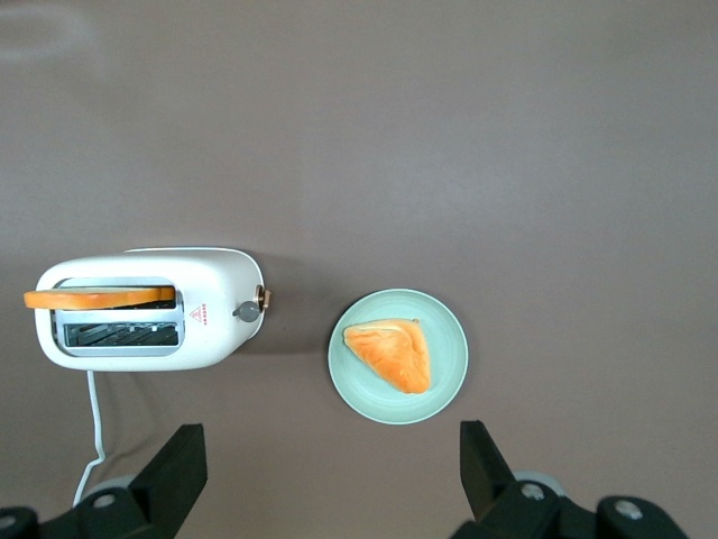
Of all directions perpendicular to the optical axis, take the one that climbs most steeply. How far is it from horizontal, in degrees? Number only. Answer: 5
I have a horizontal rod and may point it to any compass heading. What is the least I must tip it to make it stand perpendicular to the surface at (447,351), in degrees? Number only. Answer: 83
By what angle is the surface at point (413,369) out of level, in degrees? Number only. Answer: 26
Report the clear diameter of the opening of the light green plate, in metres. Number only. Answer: 0.19
